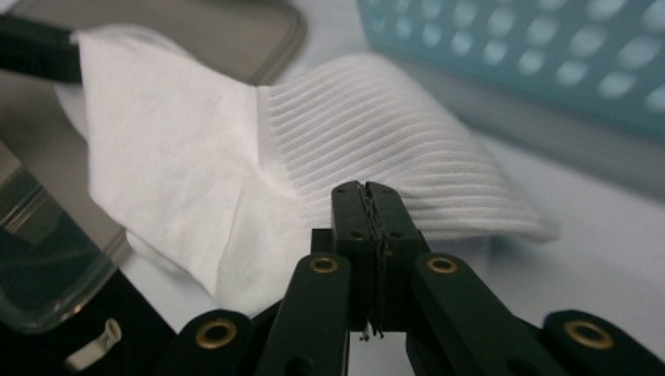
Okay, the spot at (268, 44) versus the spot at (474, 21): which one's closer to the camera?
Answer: the spot at (474, 21)
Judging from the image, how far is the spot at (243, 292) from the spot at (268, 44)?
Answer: 155mm
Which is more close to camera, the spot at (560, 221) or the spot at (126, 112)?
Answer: the spot at (560, 221)
